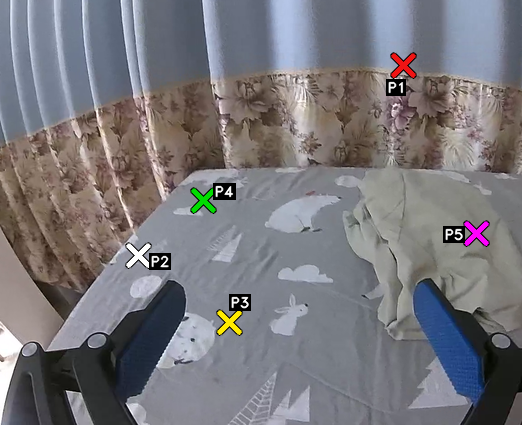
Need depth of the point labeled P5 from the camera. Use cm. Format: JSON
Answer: {"answer_cm": 26.9}
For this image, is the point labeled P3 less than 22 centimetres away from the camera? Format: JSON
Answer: {"answer": false}
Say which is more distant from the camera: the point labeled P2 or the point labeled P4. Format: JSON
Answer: {"answer": "point labeled P4"}
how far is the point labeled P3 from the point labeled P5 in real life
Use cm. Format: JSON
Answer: {"answer_cm": 33.7}
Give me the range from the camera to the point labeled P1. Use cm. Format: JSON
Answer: {"answer_cm": 54.2}
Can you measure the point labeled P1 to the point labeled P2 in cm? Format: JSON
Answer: {"answer_cm": 71.8}
